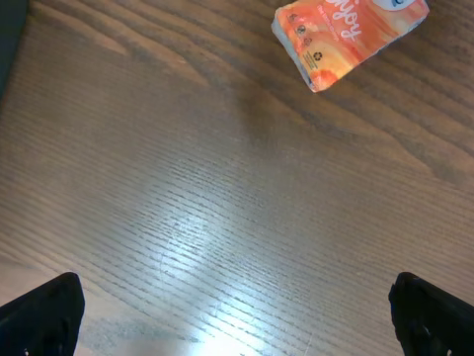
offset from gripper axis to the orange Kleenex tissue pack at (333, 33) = 5.6 cm to the right; 6.6 cm up
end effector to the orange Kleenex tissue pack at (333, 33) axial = 12.3 cm
